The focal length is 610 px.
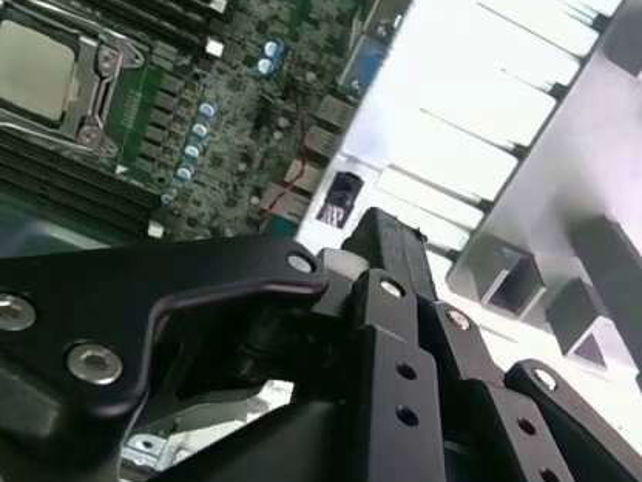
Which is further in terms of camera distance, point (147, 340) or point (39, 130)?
point (39, 130)

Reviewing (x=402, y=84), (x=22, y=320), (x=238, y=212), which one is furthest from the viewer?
(x=238, y=212)

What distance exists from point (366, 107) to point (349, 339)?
3.80 inches

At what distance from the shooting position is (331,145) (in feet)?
1.091

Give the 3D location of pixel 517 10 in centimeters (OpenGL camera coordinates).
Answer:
(10.4, 12.2, -32.6)

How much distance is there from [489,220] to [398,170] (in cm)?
6.5

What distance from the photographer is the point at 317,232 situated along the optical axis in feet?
0.679

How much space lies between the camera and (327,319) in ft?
0.376

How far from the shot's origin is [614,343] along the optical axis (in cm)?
41.6

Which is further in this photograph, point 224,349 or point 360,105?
point 360,105

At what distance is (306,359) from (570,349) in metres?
0.308

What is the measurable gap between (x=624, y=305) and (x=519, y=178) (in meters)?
0.096

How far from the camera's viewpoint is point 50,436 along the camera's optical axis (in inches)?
2.69

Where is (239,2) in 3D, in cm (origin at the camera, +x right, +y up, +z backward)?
(-4.1, 12.1, -31.8)

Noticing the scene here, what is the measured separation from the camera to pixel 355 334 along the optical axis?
105 mm

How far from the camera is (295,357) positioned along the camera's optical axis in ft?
0.374

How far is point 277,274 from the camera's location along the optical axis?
11.0 cm

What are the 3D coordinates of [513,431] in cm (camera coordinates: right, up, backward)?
(2.9, -2.9, -9.0)

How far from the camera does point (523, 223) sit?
37.8 centimetres

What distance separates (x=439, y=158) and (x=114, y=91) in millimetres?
188

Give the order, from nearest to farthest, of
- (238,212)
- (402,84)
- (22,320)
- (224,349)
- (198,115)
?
(22,320), (224,349), (402,84), (198,115), (238,212)
